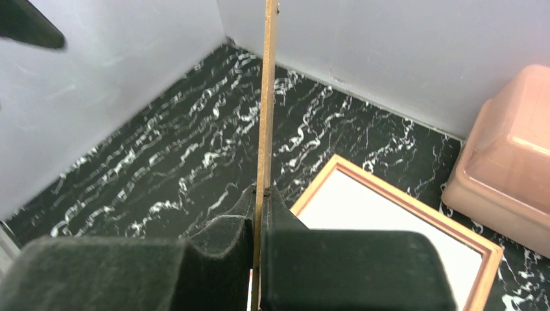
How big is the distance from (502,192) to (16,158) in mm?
876

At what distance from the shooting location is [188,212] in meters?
0.564

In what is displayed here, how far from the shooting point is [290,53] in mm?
777

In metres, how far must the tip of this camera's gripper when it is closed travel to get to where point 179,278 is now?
0.115

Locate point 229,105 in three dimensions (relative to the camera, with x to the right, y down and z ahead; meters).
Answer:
(-0.119, -0.136, 0.721)

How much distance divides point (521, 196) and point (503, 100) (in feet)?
0.525

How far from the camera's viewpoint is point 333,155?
597 millimetres

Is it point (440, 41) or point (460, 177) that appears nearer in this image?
point (460, 177)

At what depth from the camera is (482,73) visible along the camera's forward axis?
520mm

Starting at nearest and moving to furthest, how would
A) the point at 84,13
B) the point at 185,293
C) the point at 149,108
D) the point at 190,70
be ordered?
1. the point at 185,293
2. the point at 84,13
3. the point at 149,108
4. the point at 190,70

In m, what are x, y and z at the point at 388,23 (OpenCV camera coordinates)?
(0.227, -0.273, 0.562)

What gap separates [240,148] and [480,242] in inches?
19.43

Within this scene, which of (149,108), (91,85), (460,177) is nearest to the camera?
(460,177)

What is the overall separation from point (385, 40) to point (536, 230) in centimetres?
43.3

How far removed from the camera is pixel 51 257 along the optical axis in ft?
0.103

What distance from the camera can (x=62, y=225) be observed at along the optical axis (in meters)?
0.563

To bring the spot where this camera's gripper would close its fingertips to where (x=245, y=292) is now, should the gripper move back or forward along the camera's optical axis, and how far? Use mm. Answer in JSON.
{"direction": "back", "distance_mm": 73}

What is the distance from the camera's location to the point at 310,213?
0.544 meters

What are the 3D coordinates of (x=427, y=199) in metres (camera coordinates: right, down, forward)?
(0.300, 0.082, 0.551)

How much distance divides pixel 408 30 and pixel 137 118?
65.4 cm

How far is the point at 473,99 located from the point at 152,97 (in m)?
0.753

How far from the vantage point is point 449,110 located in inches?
24.03

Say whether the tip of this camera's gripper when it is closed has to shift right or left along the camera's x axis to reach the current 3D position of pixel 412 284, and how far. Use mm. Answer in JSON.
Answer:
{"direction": "right", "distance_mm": 23}

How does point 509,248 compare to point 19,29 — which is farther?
point 509,248

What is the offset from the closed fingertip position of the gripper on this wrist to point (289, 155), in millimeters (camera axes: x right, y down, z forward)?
(39, -23, 476)

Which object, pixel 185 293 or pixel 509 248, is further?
pixel 509 248

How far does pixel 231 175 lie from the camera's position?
0.606m
